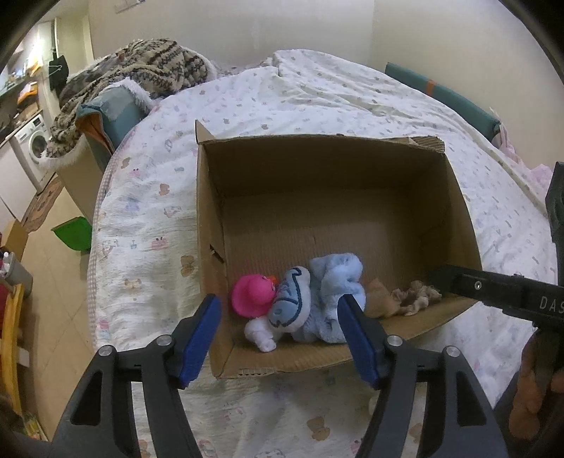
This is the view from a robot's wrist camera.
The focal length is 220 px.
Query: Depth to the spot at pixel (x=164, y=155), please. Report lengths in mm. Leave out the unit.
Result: 360
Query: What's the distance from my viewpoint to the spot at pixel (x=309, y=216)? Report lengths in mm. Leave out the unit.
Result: 265
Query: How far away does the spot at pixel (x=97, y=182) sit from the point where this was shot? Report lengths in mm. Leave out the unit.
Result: 533
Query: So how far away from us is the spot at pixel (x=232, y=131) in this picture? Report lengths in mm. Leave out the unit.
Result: 483
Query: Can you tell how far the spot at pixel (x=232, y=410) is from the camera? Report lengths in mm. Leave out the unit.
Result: 159
